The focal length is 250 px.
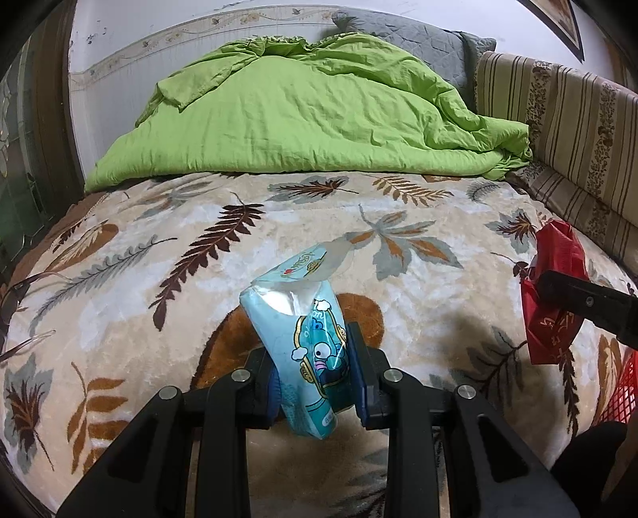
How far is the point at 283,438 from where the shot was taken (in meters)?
0.108

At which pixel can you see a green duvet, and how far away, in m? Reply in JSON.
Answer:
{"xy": [311, 120], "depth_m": 0.502}

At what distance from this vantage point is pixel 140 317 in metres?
0.163

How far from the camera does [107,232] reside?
0.282 m

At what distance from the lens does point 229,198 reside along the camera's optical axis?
335mm

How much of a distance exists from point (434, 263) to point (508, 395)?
15.6 centimetres

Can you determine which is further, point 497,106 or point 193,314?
point 497,106

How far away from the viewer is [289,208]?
1.104 ft

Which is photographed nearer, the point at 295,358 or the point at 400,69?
the point at 295,358

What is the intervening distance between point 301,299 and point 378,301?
0.112 m

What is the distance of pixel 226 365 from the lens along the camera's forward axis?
0.143 m

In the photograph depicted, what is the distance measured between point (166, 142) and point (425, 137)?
0.660 meters

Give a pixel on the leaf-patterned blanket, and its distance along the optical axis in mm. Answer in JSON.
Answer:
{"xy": [199, 279], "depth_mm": 207}

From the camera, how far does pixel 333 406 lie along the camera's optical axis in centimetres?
8.8

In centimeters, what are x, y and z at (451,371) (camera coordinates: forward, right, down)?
(13.7, 9.1, 7.1)

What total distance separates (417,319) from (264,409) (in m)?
0.146

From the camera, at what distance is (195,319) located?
17.0cm

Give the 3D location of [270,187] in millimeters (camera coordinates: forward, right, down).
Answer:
(411, -83, -139)

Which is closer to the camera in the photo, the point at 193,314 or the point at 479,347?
the point at 479,347

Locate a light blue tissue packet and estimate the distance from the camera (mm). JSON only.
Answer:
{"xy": [303, 331], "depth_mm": 92}
